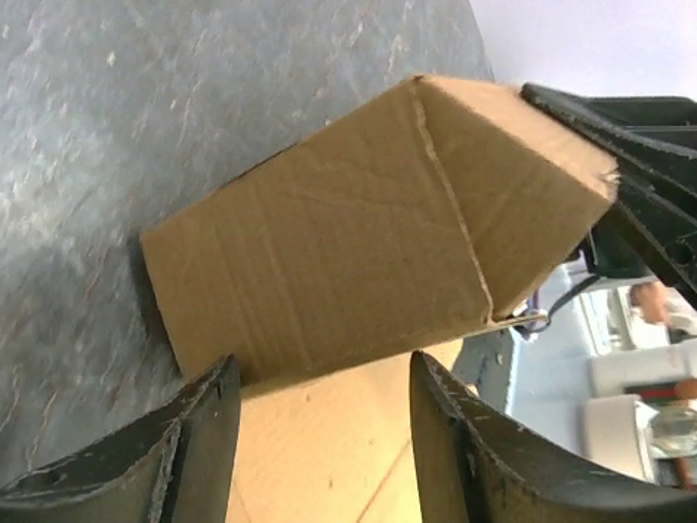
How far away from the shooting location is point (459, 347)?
37.7cm

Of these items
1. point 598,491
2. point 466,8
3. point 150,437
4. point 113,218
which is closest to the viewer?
point 598,491

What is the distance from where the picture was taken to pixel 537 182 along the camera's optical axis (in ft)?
0.38

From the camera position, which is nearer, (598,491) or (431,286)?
(598,491)

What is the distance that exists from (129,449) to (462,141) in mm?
85

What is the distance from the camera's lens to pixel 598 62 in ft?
2.33

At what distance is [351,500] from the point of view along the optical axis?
23.9 centimetres

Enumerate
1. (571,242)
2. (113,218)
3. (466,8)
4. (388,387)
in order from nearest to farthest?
(571,242) → (113,218) → (388,387) → (466,8)

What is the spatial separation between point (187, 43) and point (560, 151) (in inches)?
5.65

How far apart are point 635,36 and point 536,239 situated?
2.242ft

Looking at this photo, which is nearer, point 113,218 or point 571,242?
point 571,242

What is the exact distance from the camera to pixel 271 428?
204 mm

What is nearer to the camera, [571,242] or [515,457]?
[515,457]

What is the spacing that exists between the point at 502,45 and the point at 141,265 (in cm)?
65.9

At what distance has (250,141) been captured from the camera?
9.32 inches

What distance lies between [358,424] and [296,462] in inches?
2.04

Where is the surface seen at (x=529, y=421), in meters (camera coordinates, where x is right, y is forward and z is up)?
(0.159, 0.509, -0.141)

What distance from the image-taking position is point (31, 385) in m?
0.13

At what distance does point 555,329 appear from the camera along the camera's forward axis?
0.70 m

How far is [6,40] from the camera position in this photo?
15.1 cm

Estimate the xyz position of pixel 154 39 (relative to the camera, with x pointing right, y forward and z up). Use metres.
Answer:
(-0.066, 0.200, 0.076)

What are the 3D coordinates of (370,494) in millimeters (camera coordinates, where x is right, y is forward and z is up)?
(10, 253, -104)
